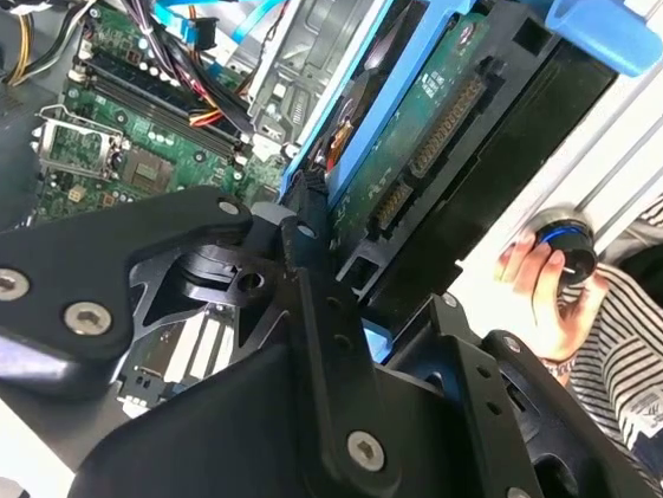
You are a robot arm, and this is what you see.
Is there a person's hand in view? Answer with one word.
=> Yes
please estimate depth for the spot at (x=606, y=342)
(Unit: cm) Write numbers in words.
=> seventy-two centimetres
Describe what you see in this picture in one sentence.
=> A black robotic gripper reaches into an open computer with a green circuit board, cables and blue plastic parts, while a person in a striped top holds a round black knob at the right.
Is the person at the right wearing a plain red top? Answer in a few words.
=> No, it's striped.
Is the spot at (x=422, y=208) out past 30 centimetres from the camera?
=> no
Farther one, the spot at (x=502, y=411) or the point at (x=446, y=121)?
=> the point at (x=446, y=121)
